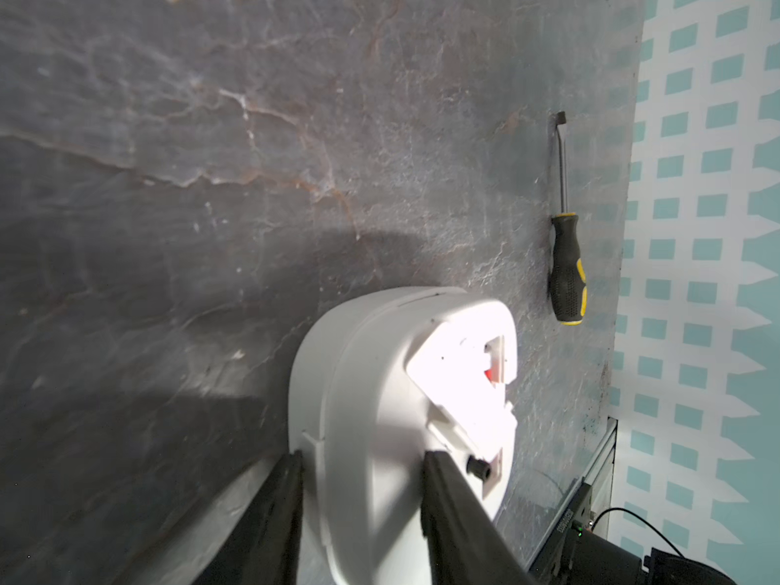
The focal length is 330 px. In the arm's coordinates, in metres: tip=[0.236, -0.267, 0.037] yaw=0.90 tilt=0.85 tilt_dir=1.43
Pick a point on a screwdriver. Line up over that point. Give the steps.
Screwdriver: at (567, 276)
Going straight down, the gripper lands at: (356, 474)
Offset right in the picture ≈ 0.236 m
Offset up in the picture ≈ 0.044 m
Picture right, in the arm's axes = (cos(yaw), sin(yaw)) = (cos(0.90), sin(0.90)) = (0.622, 0.783)
Picture up, in the arm's axes = (-sin(yaw), cos(yaw)) = (-0.783, 0.622)
Move = offset right × picture right + offset up × picture up = 0.236 × (0.622, 0.783) + 0.044 × (-0.783, 0.622) = (0.112, 0.212) m
Target = tip + move = (0.236, -0.267) + (0.112, 0.212) = (0.348, -0.055) m
Length of the move = √(0.112² + 0.212²) = 0.240 m
Already lined up (within 0.02 m)? 0.240 ≥ 0.02, so no
